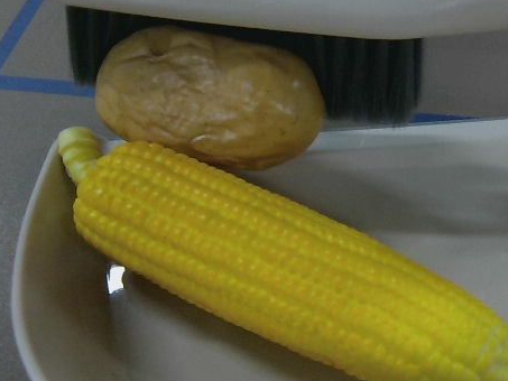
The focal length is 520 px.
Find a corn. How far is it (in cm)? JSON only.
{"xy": [280, 270], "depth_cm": 16.8}
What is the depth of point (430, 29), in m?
0.160
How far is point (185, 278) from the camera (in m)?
0.174
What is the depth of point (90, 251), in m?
0.211
